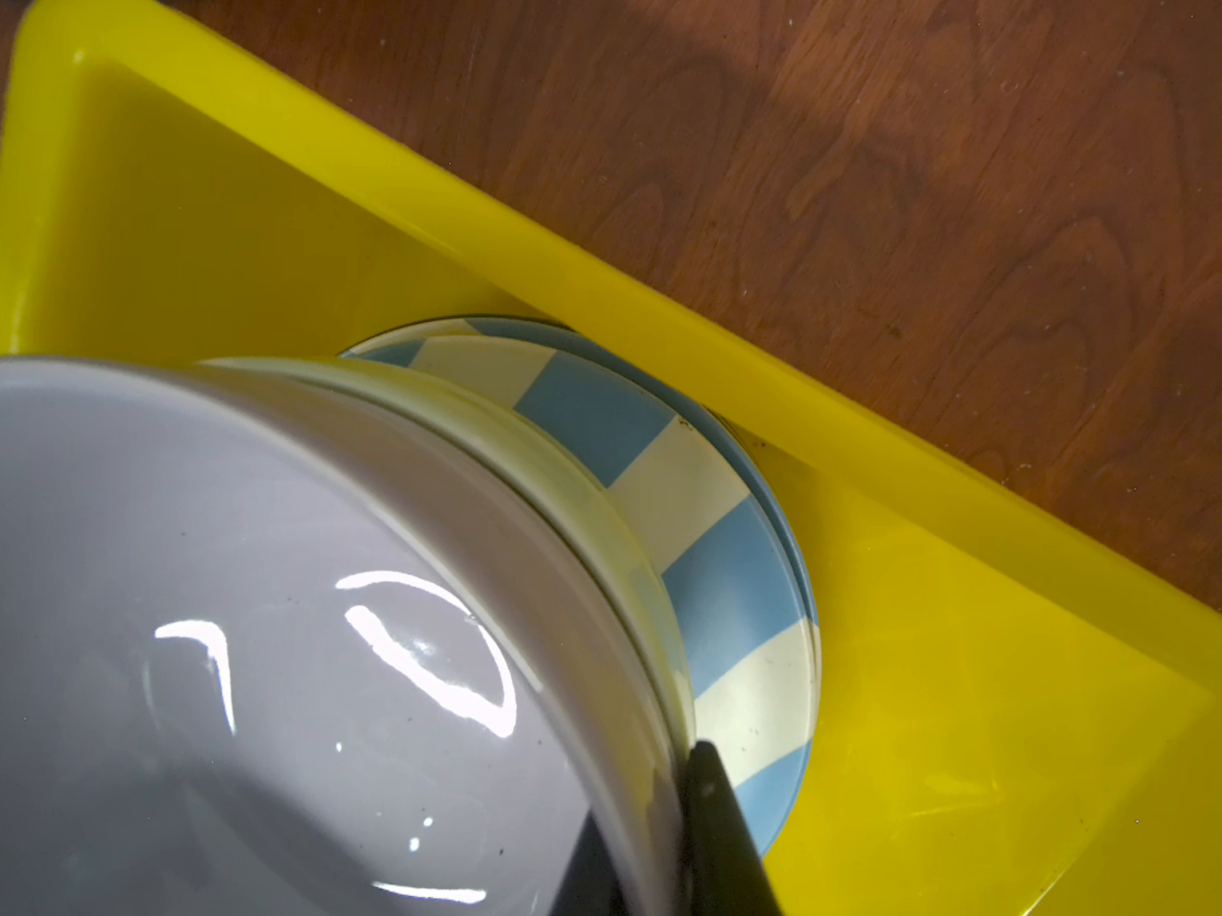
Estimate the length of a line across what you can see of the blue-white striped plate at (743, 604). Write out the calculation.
Physical size ≈ 15.0 cm
Edge pixels: (469, 325), (811, 735)
Apparent size = √((811 - 469)² + (735 - 325)²) = 534 px
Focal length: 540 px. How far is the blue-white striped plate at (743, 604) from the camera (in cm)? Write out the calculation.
Depth = focal length · physical size / apparent size = 540 · 15.0 / 534 = 15.2 cm
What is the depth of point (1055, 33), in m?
0.16
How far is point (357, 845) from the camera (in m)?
0.12
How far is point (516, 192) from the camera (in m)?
0.19
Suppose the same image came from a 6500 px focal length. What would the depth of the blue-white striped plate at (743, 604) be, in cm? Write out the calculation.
Depth = focal length · physical size / apparent size = 6500 · 15.0 / 534 = 182.6 cm
